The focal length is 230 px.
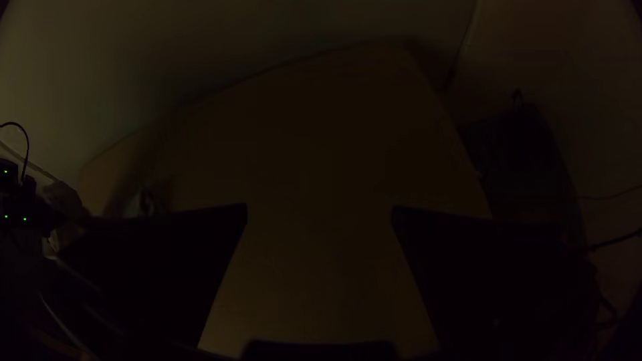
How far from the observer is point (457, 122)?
0.985m

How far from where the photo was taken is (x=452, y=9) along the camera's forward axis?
43.8cm

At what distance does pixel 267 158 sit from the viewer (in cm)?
38.7

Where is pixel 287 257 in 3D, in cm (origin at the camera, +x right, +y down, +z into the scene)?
(-4.8, 15.6, 31.4)

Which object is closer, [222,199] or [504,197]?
[222,199]

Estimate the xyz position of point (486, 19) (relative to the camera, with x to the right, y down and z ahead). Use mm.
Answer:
(487, -389, 453)

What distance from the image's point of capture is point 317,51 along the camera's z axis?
49.8 centimetres

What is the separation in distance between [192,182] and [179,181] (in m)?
0.038

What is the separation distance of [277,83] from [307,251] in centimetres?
32.7

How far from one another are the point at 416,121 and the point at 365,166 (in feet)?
0.397

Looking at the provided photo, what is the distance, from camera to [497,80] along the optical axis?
2.408 feet

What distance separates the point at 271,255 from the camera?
319 millimetres

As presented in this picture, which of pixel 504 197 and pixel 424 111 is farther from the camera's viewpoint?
pixel 504 197

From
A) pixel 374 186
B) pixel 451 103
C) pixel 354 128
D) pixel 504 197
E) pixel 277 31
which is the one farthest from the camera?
pixel 504 197

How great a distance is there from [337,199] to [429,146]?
0.172 meters

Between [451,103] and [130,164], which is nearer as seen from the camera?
[130,164]

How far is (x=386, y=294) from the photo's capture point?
268 mm

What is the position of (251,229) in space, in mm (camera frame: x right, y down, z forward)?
(-108, 123, 340)

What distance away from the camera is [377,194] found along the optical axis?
0.330m

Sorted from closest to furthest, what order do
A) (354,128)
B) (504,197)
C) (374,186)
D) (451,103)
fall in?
(374,186), (354,128), (451,103), (504,197)

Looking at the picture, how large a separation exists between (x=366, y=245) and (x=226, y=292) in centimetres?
23.8

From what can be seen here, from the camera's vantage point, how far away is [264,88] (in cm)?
45.6

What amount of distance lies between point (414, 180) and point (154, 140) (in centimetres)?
58.2
